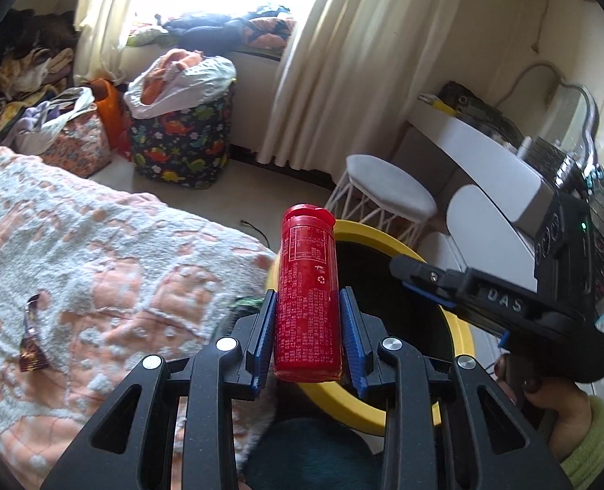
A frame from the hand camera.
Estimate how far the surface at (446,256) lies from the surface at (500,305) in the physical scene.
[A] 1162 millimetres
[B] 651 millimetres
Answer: B
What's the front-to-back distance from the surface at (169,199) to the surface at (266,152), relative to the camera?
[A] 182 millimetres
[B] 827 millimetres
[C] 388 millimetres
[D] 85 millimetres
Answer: A
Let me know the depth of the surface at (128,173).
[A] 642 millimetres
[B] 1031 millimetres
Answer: B
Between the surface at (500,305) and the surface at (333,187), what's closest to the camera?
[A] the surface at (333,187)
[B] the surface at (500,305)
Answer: B
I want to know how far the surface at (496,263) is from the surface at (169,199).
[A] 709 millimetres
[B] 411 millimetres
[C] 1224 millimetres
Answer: C
